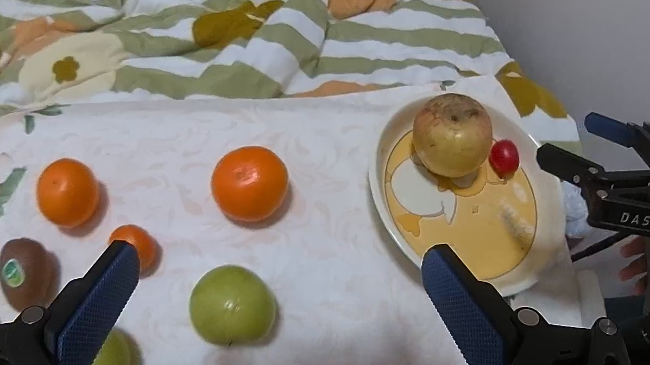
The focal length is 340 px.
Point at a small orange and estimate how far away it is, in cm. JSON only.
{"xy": [250, 180], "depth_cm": 23.5}
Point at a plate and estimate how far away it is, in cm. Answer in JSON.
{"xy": [503, 226], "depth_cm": 24.6}
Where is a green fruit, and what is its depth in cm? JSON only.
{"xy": [231, 307], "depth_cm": 17.7}
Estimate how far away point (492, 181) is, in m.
0.274
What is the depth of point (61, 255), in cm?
23.1
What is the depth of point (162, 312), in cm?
21.3
